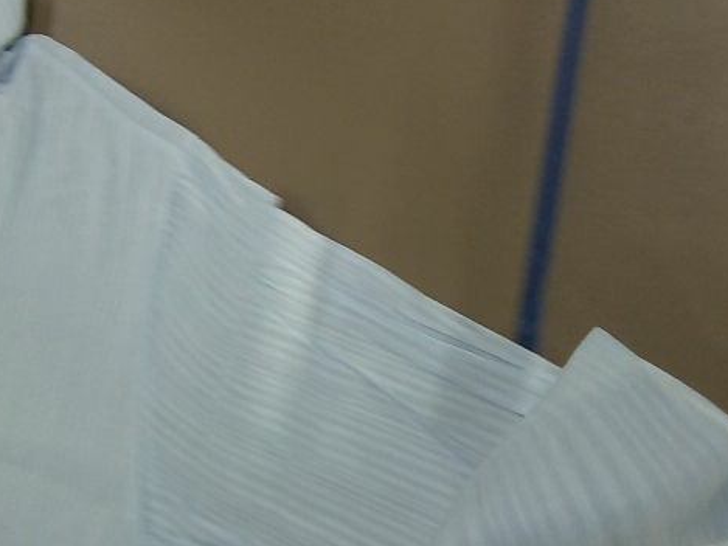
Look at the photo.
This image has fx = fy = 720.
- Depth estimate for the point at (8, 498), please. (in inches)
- About 15 in from the camera.
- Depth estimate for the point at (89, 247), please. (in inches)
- About 16 in from the camera.
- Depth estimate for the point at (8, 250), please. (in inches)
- About 17 in from the camera.
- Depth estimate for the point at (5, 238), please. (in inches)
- About 17 in from the camera.
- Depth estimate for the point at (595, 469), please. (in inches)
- About 8 in from the camera.
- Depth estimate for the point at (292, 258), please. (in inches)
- About 14 in from the camera.
